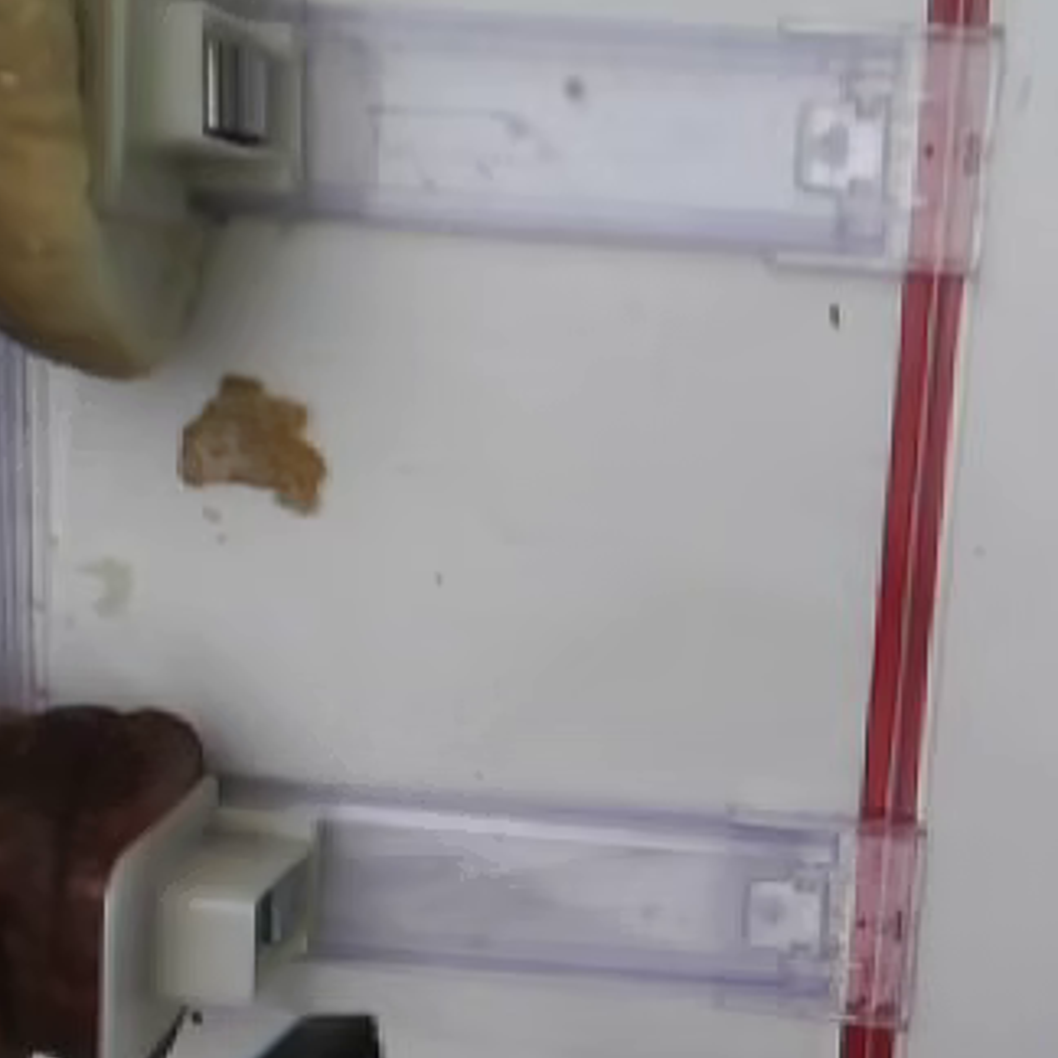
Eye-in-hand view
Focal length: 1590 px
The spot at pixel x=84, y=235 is 6.9 centimetres above the table.
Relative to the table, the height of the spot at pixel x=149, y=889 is 4.7 centimetres.
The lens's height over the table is 28.3 centimetres.
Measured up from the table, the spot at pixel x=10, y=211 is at 7.4 centimetres.
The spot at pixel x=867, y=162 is 0.0 centimetres above the table.
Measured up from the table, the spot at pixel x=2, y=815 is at 5.2 centimetres.
